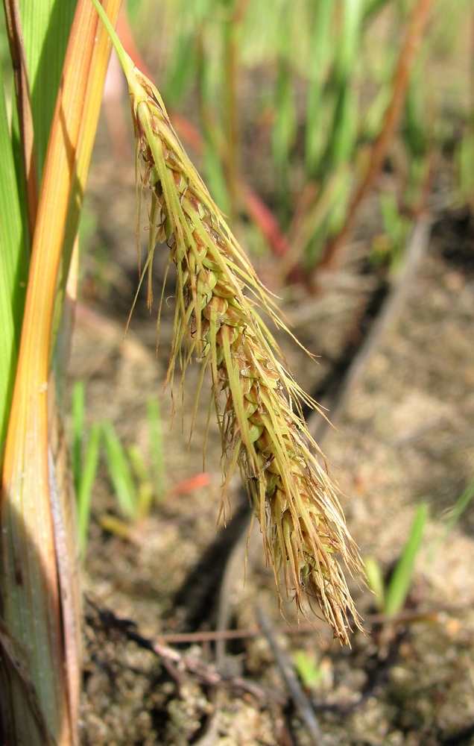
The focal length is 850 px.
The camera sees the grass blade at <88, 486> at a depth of 11.2 centimeters.
